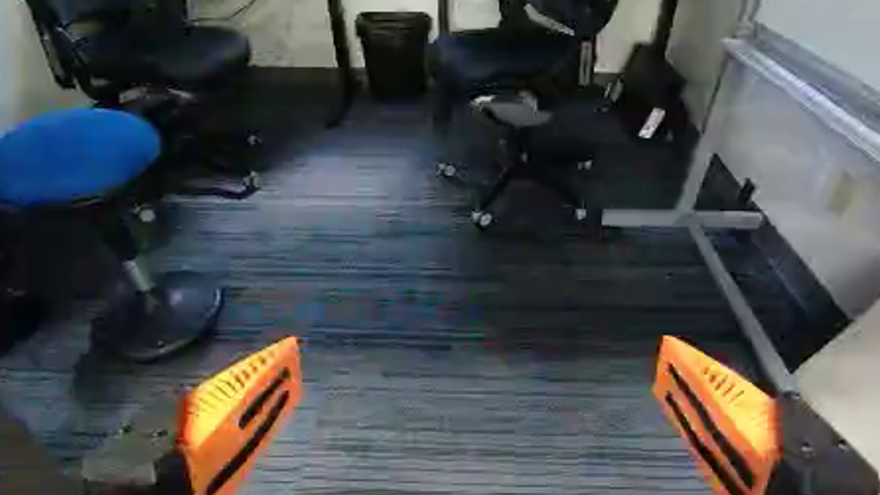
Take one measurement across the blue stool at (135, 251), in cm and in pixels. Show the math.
Real size ≈ 59.1 cm
Endpoints: (35, 119), (201, 337)
Size in pixels = √((201 − 35)² + (337 − 119)²) = 274 px
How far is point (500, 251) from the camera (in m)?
1.56
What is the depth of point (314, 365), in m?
1.21
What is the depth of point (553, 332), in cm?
129.6
